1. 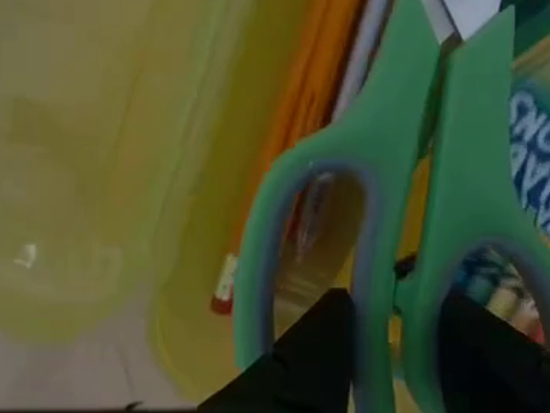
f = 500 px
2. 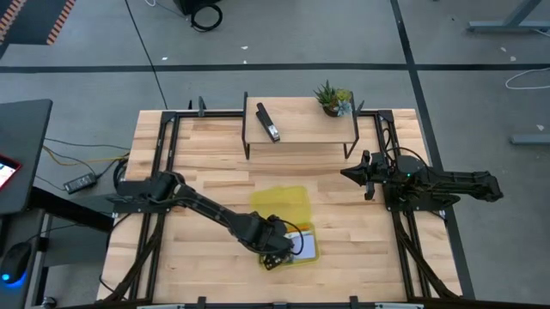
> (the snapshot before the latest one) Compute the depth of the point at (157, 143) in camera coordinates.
Approx. 16 centimetres
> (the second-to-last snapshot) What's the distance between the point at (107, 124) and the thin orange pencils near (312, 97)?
Approx. 7 centimetres
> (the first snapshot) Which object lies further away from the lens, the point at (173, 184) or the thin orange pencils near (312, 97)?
The point at (173, 184)
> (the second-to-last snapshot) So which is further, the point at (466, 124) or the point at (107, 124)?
The point at (107, 124)
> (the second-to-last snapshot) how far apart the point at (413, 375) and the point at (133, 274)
Approx. 11 centimetres
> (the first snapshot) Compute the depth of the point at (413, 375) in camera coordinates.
Approx. 9 centimetres
